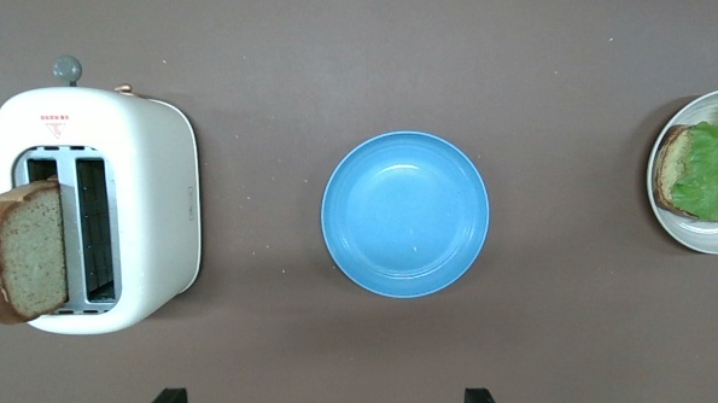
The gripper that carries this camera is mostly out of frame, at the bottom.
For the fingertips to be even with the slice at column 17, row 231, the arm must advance 19 centimetres.
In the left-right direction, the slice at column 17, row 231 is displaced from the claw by 25 centimetres to the left.
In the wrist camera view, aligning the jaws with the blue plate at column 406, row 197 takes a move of 7 centimetres to the right and 6 centimetres up.
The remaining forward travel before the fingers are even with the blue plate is 41 centimetres.
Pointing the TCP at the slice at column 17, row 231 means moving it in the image up.
